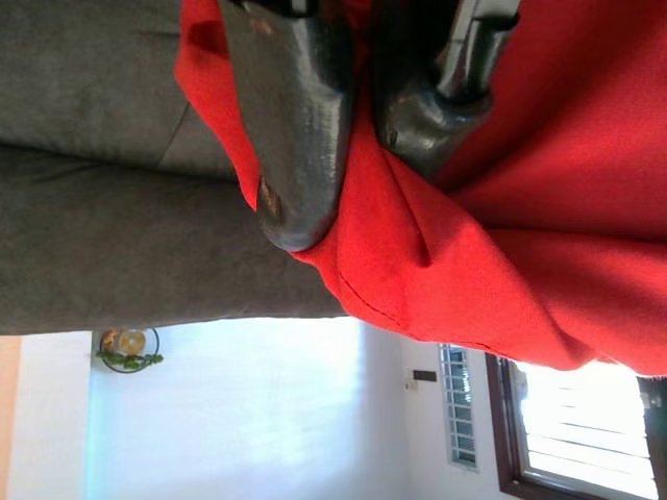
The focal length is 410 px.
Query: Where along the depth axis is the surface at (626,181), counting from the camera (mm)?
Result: 84 millimeters.
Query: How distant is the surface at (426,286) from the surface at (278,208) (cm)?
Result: 2.9 centimeters.
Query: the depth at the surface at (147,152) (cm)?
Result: 52.8 centimeters.
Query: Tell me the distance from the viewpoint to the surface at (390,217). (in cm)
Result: 6.2 centimeters.
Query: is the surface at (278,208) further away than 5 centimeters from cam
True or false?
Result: True.
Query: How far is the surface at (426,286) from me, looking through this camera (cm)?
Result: 6.8 centimeters.
